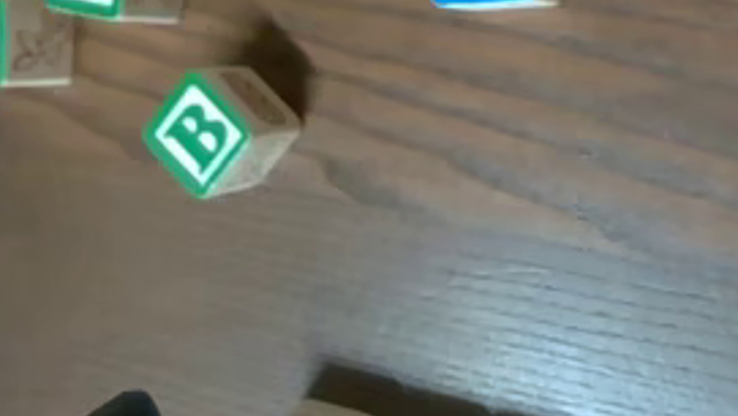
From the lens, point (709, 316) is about 0.250 metres away.
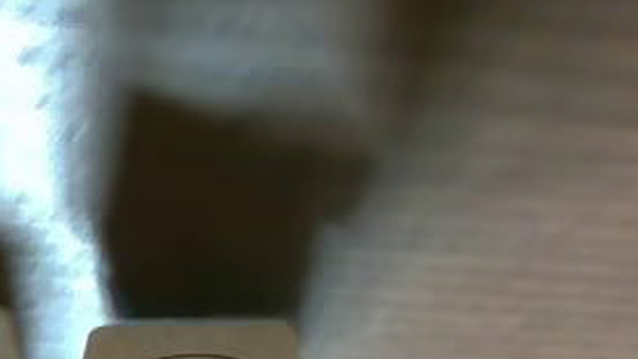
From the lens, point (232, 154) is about 0.096 metres away.
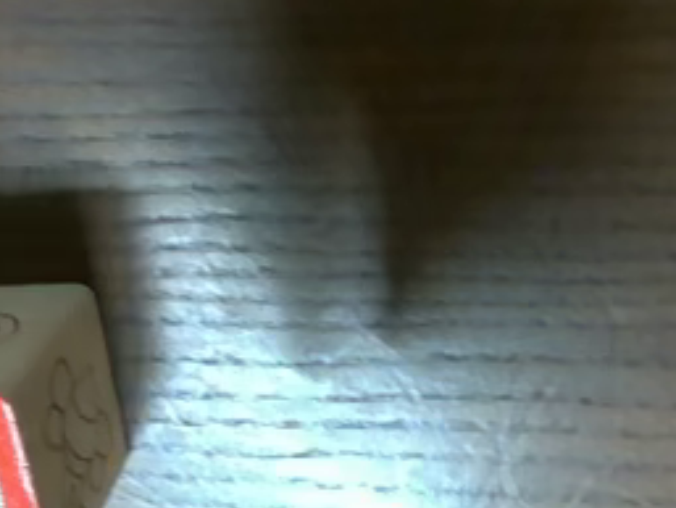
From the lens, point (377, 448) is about 0.122 metres away.
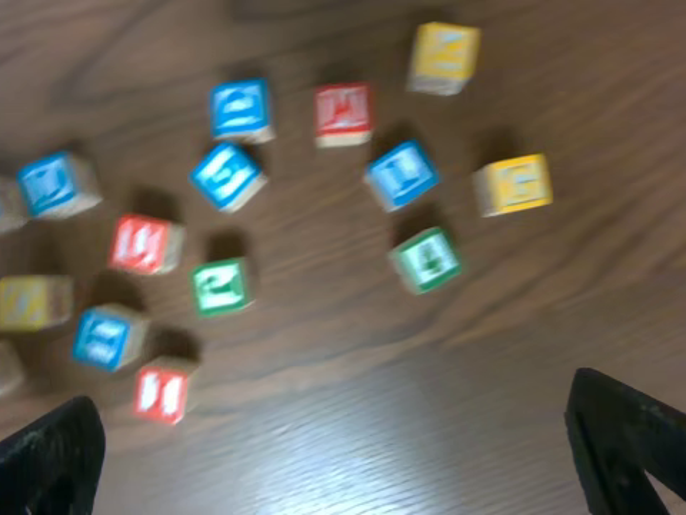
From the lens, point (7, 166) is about 0.304 metres away.
